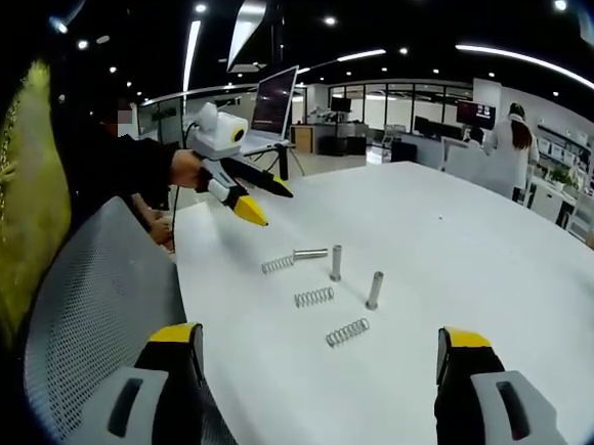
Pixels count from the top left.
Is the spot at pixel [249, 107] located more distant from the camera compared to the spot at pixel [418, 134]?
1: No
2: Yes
2
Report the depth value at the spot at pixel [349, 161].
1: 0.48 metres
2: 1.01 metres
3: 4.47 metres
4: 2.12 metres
3
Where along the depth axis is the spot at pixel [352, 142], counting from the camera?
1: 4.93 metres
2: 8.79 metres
1
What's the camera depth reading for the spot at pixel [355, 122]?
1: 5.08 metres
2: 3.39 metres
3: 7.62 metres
1
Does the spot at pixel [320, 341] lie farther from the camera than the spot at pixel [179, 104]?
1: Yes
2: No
2
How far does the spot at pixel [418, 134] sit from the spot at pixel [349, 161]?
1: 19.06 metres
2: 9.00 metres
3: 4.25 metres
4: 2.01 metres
4
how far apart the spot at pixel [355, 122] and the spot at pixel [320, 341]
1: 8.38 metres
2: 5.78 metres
2
